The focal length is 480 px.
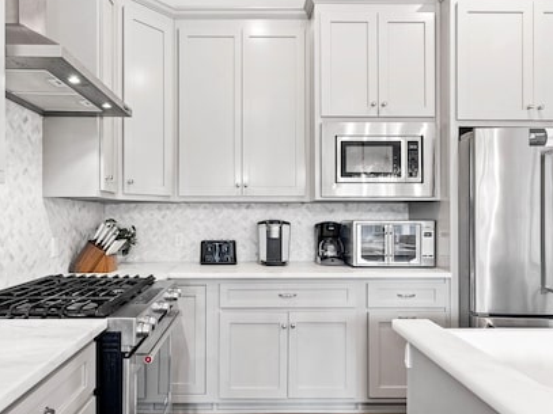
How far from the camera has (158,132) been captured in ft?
10.4

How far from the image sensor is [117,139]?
295cm

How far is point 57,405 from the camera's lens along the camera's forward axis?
1.24m

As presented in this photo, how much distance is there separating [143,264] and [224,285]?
2.67 ft

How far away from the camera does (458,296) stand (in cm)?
301

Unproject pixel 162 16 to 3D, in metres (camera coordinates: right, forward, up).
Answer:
(-0.77, 3.22, 1.27)

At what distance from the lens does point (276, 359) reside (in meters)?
2.95

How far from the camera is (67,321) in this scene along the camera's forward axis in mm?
1573

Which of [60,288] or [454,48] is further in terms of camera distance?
[454,48]

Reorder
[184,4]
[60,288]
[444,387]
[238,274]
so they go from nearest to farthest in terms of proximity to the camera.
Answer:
1. [444,387]
2. [60,288]
3. [238,274]
4. [184,4]

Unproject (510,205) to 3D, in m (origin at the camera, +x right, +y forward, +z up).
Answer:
(1.34, 2.81, 0.00)

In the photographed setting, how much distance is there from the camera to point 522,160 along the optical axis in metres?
2.81

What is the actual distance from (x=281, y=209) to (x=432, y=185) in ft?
3.58

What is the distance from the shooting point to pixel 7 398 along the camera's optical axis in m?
0.92

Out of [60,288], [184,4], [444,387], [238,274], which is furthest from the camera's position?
[184,4]

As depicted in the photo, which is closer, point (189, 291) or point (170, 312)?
point (170, 312)

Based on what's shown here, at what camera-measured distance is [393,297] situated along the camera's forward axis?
3004 mm

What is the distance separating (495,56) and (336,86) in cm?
100

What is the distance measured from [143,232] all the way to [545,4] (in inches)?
122

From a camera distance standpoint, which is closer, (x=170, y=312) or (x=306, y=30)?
(x=170, y=312)

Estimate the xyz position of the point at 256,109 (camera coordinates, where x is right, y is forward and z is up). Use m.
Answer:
(-0.15, 3.34, 0.68)

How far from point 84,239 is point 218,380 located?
1.28 metres

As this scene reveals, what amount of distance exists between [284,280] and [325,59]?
1480 millimetres
